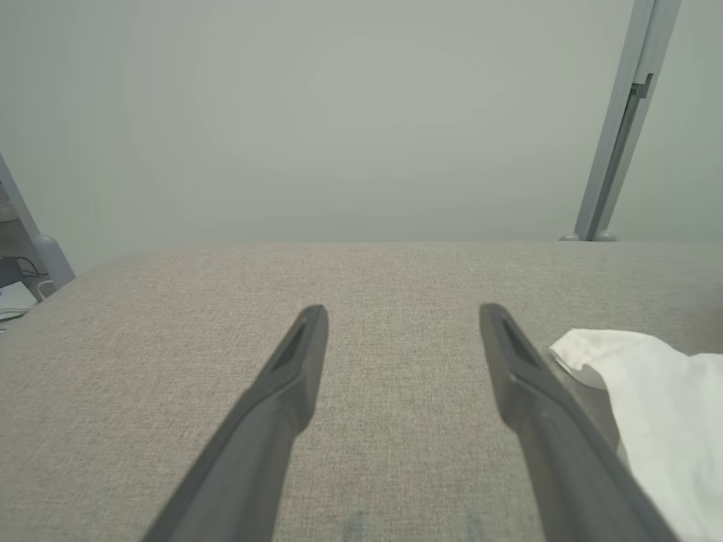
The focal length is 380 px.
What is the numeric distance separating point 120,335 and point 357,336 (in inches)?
6.64

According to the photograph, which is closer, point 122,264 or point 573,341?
point 573,341

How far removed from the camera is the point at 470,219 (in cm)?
66.9

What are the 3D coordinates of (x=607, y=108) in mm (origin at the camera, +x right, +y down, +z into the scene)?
(378, -254, 554)

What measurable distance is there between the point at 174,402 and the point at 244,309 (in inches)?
3.47

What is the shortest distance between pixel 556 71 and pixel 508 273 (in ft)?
1.318

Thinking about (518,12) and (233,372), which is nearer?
(233,372)

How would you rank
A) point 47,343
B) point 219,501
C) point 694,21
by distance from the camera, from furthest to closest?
point 694,21, point 47,343, point 219,501

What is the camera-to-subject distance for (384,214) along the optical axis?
2.237 ft

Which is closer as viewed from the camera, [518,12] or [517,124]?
[518,12]

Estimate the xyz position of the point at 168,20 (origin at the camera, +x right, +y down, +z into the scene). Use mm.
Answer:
(-262, -342, 562)

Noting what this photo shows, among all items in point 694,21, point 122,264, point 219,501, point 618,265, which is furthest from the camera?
point 694,21

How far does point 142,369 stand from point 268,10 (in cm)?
50.6

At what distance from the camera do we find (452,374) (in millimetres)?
219

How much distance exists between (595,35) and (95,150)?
0.783 metres

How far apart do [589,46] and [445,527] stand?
0.635 m

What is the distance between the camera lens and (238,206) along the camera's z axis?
699 mm

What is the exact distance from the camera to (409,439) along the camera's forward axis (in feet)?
0.606

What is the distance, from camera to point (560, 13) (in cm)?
50.2

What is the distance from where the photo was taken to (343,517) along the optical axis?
0.158 m

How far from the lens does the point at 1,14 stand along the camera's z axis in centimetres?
57.4

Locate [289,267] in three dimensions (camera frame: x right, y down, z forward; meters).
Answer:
(-0.063, -0.003, 0.356)

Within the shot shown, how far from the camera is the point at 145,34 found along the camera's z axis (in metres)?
0.573
